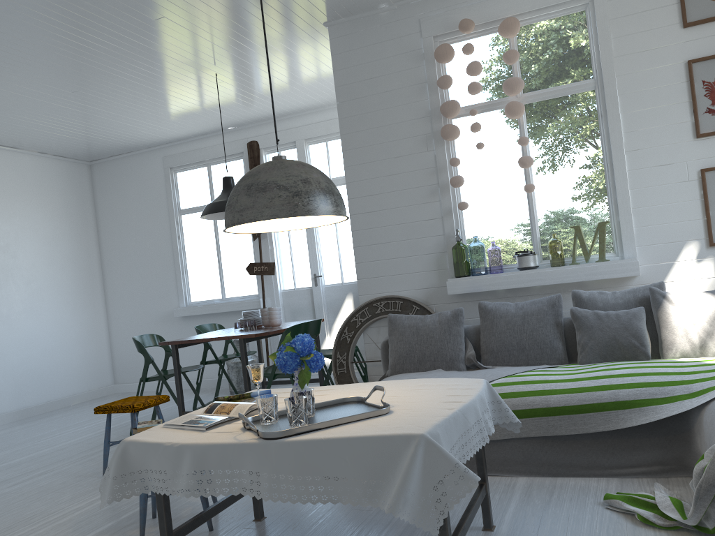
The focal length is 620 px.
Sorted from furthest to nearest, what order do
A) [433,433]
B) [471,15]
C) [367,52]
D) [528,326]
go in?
1. [367,52]
2. [471,15]
3. [528,326]
4. [433,433]

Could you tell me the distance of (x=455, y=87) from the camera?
17.5ft

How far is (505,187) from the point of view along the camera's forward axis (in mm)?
5211

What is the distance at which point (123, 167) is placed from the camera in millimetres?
9558

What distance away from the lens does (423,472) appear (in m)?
2.23

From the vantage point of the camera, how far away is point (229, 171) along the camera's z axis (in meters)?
8.94

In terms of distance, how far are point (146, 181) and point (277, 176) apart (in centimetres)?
734

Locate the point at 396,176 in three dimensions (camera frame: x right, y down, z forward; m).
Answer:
(0.34, -0.91, 5.49)

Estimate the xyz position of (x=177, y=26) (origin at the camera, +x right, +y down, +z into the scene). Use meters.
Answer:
(-1.56, -2.20, 5.38)

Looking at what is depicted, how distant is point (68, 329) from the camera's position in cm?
907

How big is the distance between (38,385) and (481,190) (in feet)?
21.9

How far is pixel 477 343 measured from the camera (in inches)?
188

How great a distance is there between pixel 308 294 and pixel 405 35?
4.03 metres

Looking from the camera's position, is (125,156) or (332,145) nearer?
(332,145)

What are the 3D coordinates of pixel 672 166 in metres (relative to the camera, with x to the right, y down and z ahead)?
(2.38, -0.85, 4.69)

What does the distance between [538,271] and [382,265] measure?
1.38 metres

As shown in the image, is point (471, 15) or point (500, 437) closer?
point (500, 437)

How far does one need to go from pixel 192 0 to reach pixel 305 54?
161 cm

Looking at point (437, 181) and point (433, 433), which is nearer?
point (433, 433)

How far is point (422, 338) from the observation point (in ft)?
15.7

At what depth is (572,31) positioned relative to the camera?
16.3ft

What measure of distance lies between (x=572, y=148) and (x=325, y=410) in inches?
131

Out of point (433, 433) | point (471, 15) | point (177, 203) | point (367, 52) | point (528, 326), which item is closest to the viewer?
point (433, 433)
